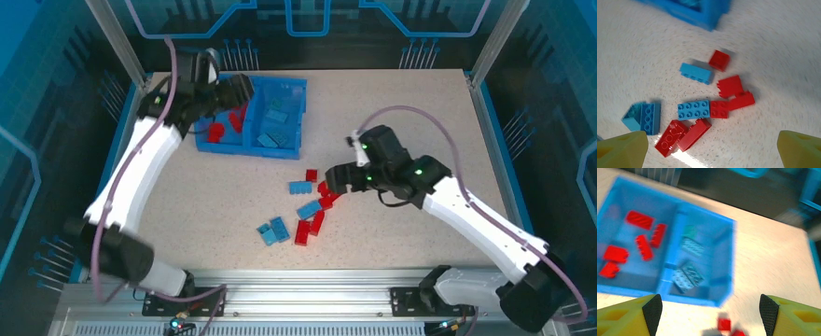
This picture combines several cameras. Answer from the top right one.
measured depth of the spot at column 765, row 6: 29.8 cm
the loose legos at pixel column 693, row 110 range from camera: 27.6 cm
depth to the spot at column 678, row 109: 28.4 cm
